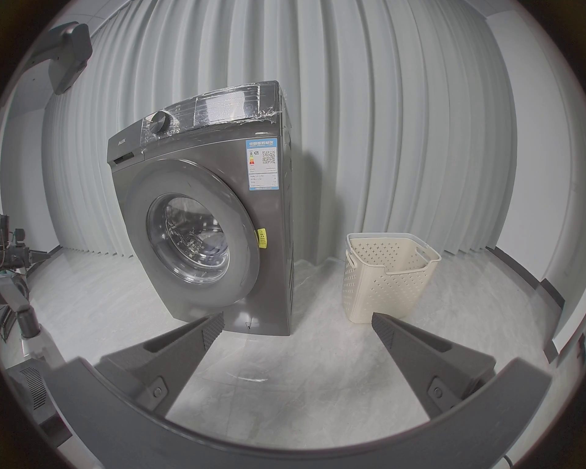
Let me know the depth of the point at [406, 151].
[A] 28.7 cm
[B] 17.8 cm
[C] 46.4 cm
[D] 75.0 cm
D
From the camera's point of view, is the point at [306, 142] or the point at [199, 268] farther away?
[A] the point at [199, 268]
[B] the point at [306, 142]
B
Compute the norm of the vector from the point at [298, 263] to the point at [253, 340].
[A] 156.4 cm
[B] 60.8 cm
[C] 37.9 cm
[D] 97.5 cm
B
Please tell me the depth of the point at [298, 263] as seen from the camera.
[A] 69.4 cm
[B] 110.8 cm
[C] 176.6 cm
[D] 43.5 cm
B
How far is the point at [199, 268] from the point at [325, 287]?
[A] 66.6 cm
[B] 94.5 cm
A
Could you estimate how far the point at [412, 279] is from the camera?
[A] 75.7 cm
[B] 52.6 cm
B
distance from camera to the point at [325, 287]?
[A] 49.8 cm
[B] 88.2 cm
B
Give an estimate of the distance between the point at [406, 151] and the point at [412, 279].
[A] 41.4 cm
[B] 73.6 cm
B
